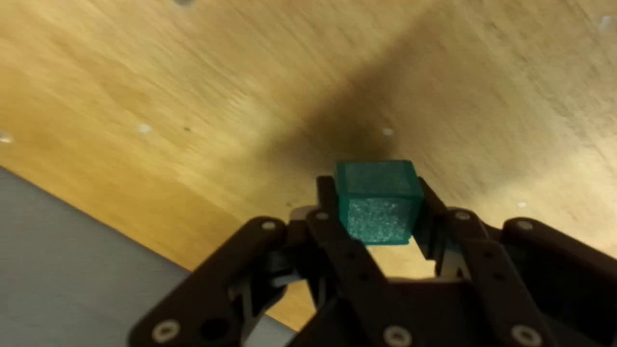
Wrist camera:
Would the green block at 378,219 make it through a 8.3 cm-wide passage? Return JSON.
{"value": true}
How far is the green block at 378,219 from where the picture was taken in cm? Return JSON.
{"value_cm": 14.8}
